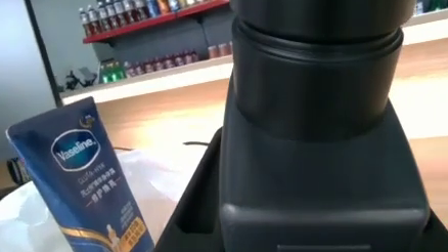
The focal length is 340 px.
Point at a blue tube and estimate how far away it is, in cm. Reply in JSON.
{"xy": [59, 139], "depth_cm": 23.1}
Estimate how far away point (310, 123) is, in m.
0.068
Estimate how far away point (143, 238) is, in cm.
30.7
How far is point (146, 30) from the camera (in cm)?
242.3
